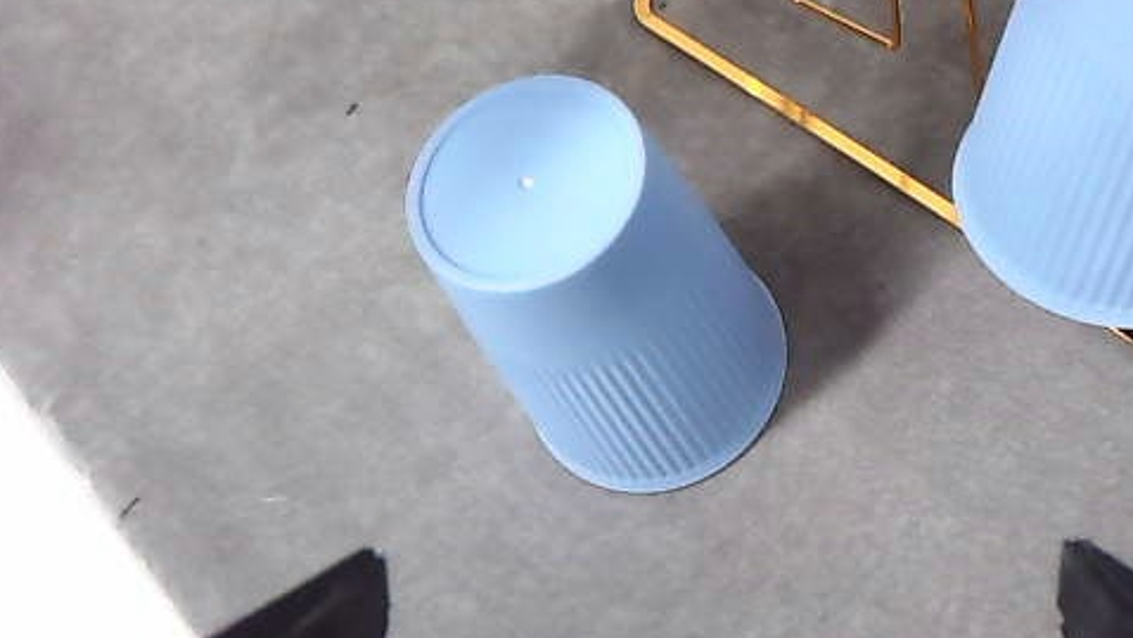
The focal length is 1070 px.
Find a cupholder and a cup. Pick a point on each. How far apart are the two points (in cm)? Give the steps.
Cupholder: at (762, 77), depth ≈ 36.4 cm
Cup: at (589, 278), depth ≈ 22.7 cm
Gap across the image ≈ 8.5 cm
Depth gap = 36.4 - 22.7 = 13.7 cm
Straight-line distance = sqrt(gap across the image^2 + depth gap^2) = sqrt(8.5^2 + 13.7^2) = 16.1 cm
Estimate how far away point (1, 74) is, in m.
0.445
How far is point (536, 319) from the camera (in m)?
0.235
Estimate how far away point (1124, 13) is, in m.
0.193
